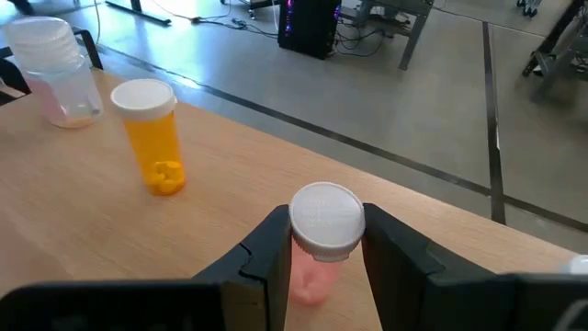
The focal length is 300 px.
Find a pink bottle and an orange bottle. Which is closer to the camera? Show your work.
Pink bottle: at (316, 241), depth ≈ 9.3 cm
Orange bottle: at (154, 136), depth ≈ 14.3 cm
Depths: 9.3 < 14.3
Closer: pink bottle
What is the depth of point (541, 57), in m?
2.690
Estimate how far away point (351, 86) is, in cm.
233.1
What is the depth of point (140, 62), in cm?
218.6
